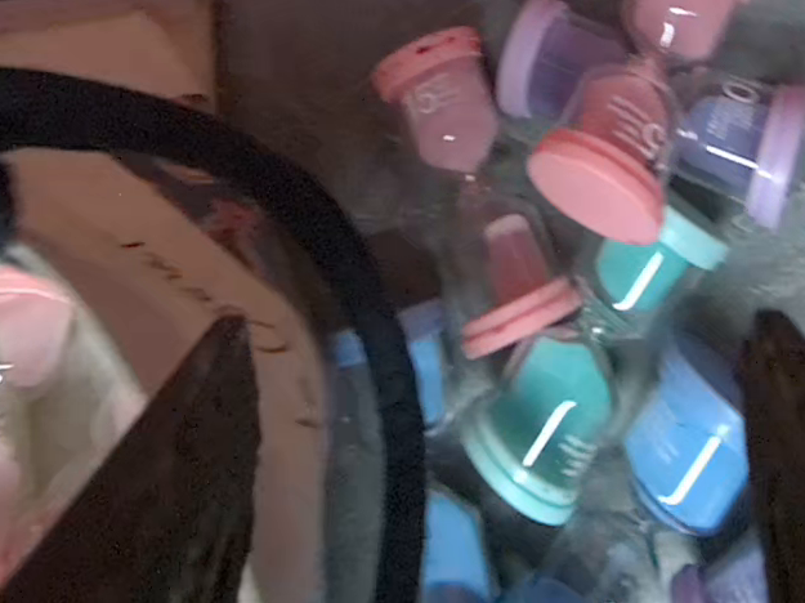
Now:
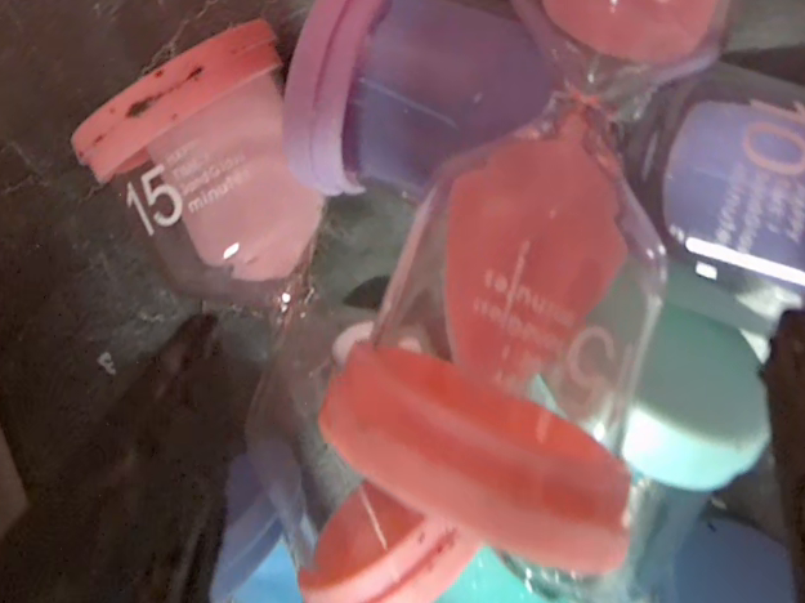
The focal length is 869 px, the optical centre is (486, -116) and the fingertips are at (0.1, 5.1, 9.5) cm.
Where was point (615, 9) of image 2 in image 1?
[668, 31]
